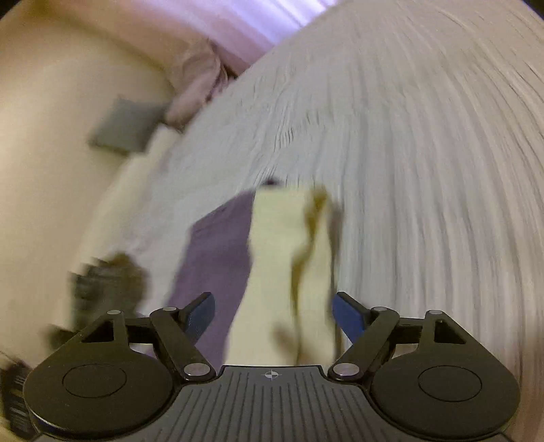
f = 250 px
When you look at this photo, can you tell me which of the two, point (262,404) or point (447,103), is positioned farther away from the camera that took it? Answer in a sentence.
Given point (262,404) and point (447,103), the farther one from the lens is point (447,103).
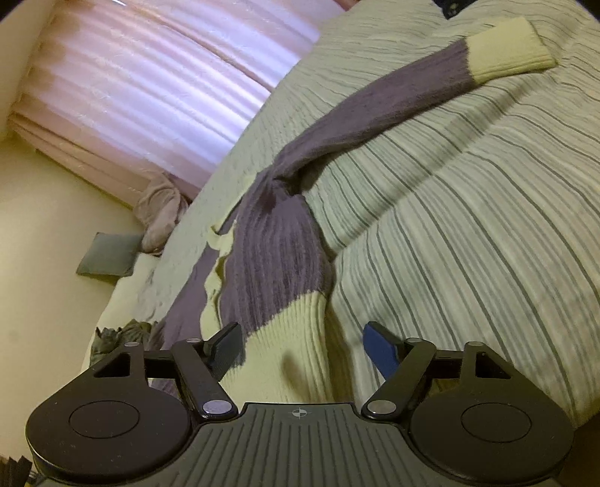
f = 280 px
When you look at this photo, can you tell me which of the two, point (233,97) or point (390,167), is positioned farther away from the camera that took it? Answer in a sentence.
Given point (233,97) and point (390,167), the farther one from the lens is point (233,97).
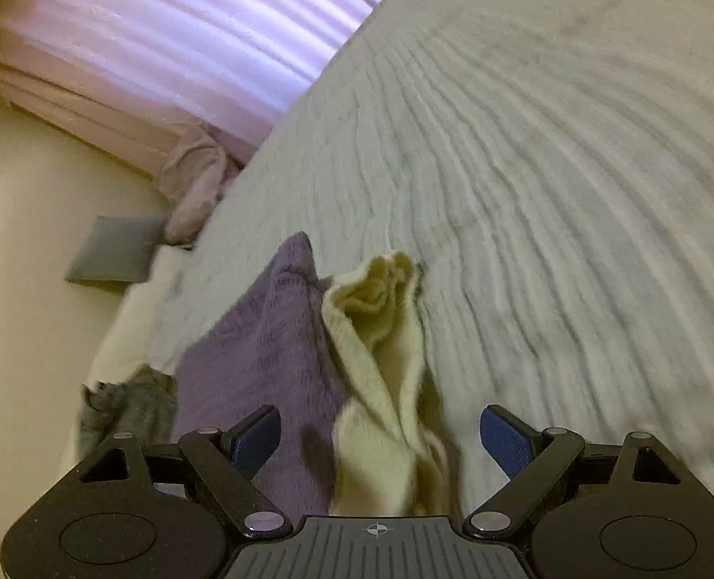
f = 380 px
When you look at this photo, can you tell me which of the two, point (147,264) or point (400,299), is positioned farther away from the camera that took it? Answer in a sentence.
Given point (147,264) and point (400,299), the farther one from the lens is point (147,264).
